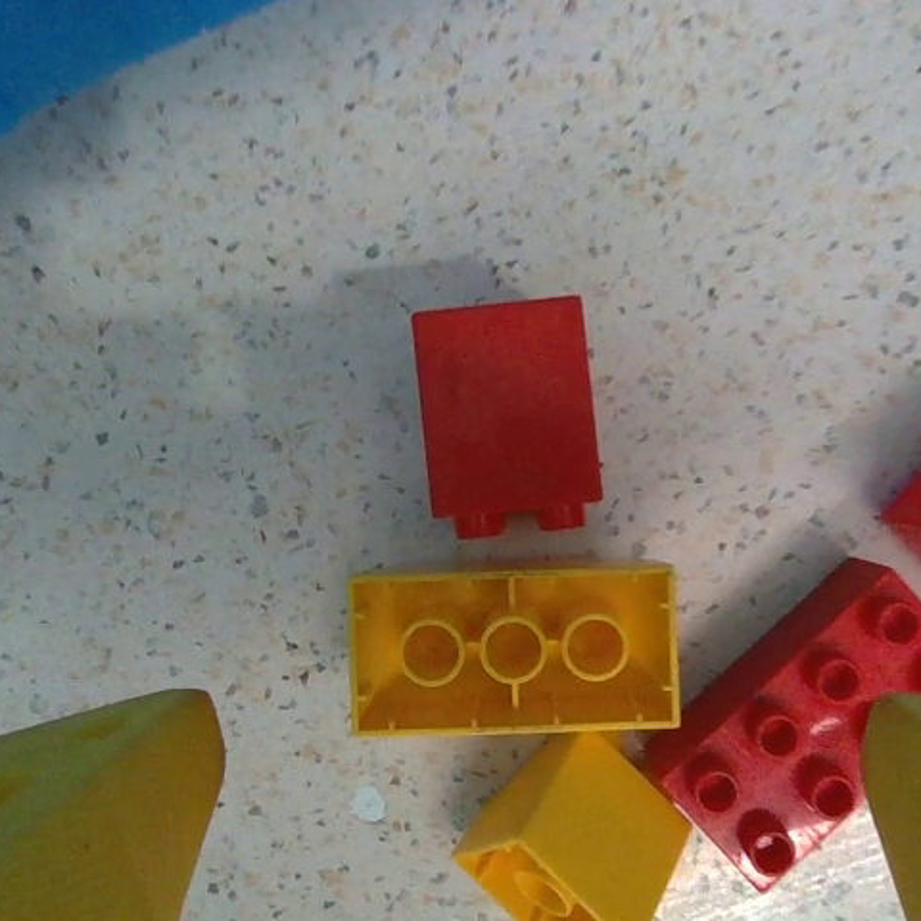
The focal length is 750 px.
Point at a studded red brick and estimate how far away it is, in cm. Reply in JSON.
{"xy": [814, 720], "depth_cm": 14.8}
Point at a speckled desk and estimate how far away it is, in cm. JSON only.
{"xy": [835, 212], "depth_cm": 16.8}
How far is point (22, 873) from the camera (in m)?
0.060
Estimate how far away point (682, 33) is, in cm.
16.9
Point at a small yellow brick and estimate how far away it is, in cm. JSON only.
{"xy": [574, 835], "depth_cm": 14.2}
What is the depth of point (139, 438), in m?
0.168
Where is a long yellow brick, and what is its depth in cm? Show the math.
Location: (513, 651)
Edge pixels: (350, 656), (676, 646)
Apparent size = sqrt((676 - 350)^2 + (656 - 646)^2) = 326 px
True size: about 6.3 cm
Depth = focal length * true size / apparent size = 750 * 6.3 / 326 = 14.5 cm
